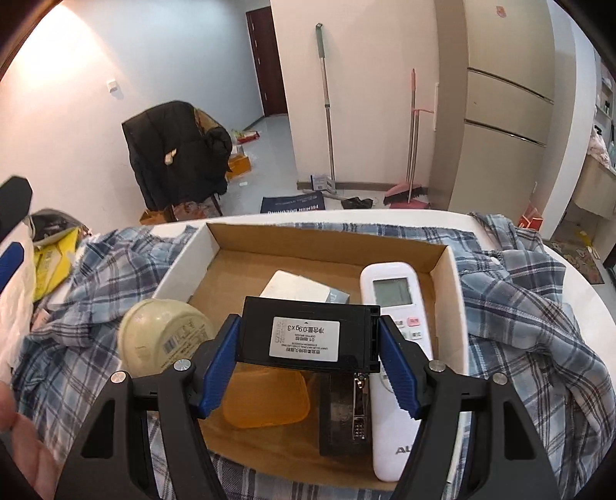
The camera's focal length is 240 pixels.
What's the distance to the white remote from the camera position? Measure in inches. Leave out the unit.
Answer:
5.8
From this vantage point, how far off is the white label located at 296,339? Measure in inches. Leave out the unit.
Answer:
4.0
Quick question, how long is the white label located at 296,339? Measure in inches. Leave out the unit.
Answer:
1.2
